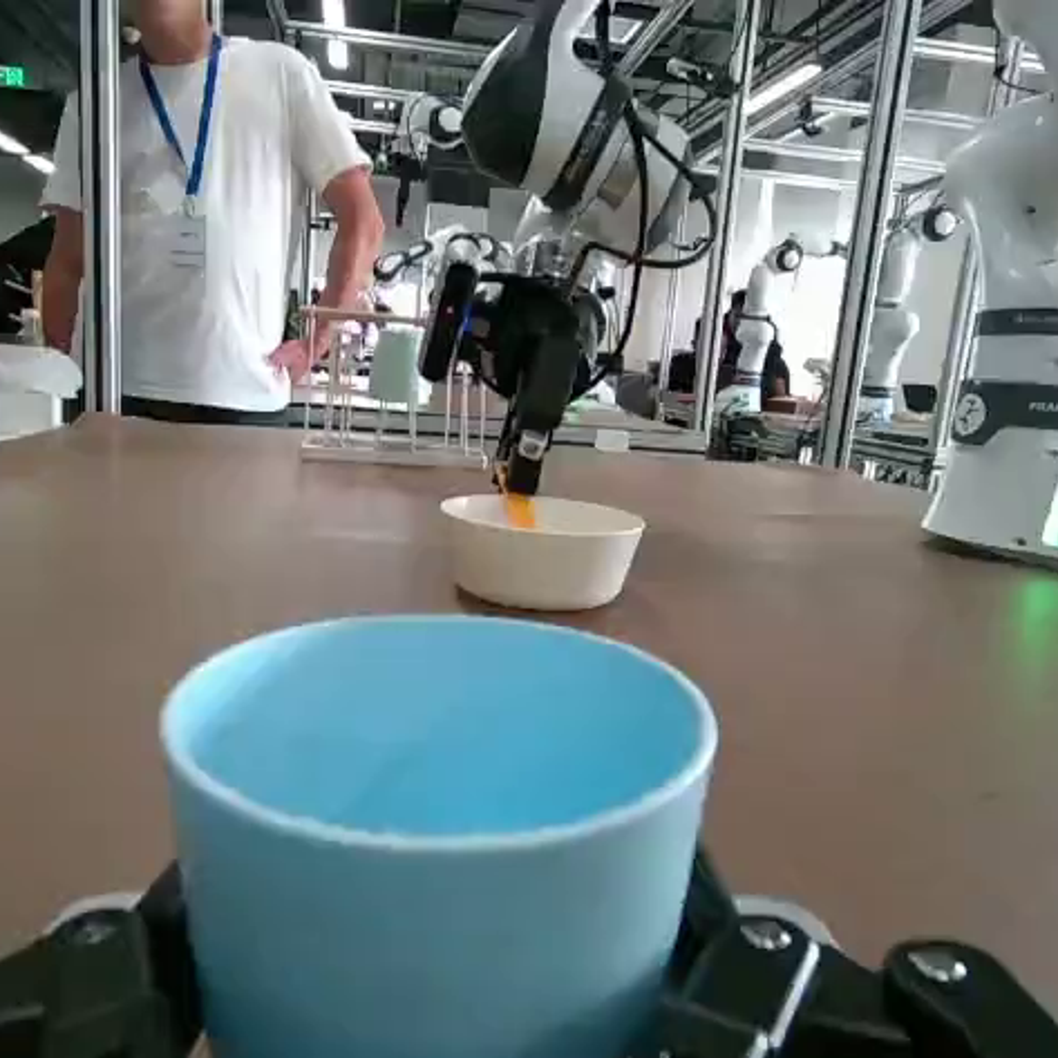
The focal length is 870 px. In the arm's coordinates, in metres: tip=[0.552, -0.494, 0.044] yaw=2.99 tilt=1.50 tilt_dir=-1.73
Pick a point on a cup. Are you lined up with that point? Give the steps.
Cup: pixel (441, 857)
Where the gripper would land if lowered straight down: (456, 830)
Offset right in the picture ≈ 0.001 m
Offset up in the picture ≈ -0.068 m
Picture right, in the arm's axes = (cos(yaw), sin(yaw)) = (cos(2.99), sin(2.99)) = (-0.989, 0.151)
Picture up, in the arm's axes = (-sin(yaw), cos(yaw)) = (-0.151, -0.989)
Move = offset right · picture right + offset up · picture up = 0.001 · (-0.989, 0.151) + (-0.068) · (-0.151, -0.989) = (0.009, 0.067) m
Goal = tip + move = (0.552, -0.494) + (0.009, 0.067) = (0.561, -0.427) m
Distance to move = √(0.009² + 0.067²) = 0.068 m
Lined up (within 0.02 m)? 0.068 ≥ 0.02, so no
